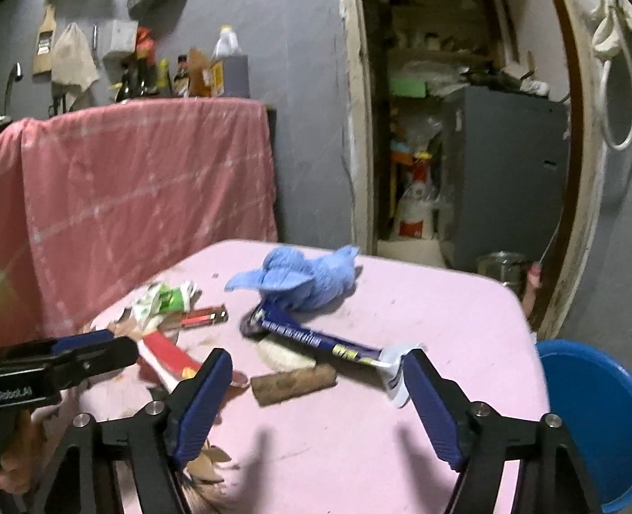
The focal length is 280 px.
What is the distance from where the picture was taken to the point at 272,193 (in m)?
0.73

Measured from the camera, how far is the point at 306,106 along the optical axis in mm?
687

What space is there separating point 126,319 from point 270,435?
22.0 centimetres

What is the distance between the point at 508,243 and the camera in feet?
3.21

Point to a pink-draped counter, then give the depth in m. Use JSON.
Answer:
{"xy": [136, 192], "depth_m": 0.338}

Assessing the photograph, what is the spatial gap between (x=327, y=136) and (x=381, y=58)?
1.02 meters

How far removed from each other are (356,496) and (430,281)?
0.25 meters

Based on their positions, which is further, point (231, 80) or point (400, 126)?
point (400, 126)

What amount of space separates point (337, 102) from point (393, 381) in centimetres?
70.4

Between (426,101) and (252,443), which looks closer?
(252,443)

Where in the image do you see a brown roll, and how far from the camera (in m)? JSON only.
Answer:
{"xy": [294, 382], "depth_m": 0.171}

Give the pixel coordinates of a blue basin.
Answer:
(602, 419)

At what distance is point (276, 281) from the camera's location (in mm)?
236

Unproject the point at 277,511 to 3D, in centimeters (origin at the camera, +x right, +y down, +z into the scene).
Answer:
(-2.0, 12.9, 9.7)

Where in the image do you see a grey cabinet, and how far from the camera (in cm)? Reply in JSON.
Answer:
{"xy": [503, 175], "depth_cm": 88.6}

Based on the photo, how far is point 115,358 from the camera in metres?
0.13

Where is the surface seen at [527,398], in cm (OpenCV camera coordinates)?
(15.7, 10.0, 14.1)

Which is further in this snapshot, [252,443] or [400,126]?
[400,126]

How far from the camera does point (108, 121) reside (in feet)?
0.88

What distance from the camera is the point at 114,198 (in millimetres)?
304

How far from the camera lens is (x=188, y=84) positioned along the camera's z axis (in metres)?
0.65
